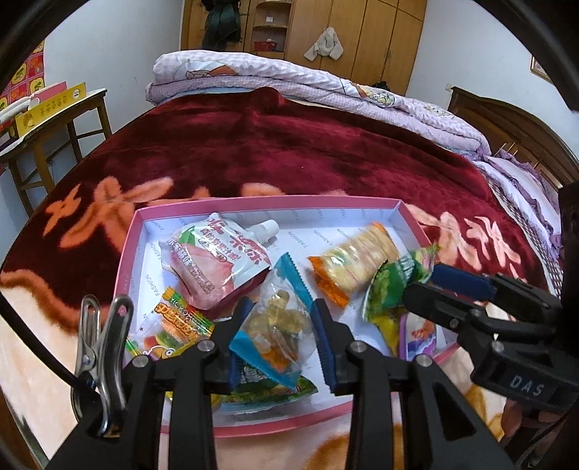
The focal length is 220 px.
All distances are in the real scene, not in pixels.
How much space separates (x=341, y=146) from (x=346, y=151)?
0.025 m

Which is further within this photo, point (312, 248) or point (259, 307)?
point (312, 248)

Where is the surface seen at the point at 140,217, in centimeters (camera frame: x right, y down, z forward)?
(-12.5, -2.6, 16.9)

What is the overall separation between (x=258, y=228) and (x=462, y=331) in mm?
172

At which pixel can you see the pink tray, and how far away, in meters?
[127,253], 0.144 meters

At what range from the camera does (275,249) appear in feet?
0.657

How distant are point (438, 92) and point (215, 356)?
9.098ft

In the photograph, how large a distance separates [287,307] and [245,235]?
9.6cm

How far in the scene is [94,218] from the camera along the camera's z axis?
188 millimetres

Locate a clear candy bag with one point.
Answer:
(278, 321)

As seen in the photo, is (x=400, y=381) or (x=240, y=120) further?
(x=240, y=120)

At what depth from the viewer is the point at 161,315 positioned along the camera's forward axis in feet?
0.416

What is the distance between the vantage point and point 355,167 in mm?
359

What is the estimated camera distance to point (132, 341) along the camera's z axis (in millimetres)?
113

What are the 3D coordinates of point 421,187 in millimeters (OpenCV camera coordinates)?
(283, -119, 365)

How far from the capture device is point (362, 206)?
0.227m

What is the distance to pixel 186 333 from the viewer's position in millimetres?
123

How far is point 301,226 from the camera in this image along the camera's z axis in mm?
221

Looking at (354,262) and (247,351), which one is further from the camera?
(354,262)
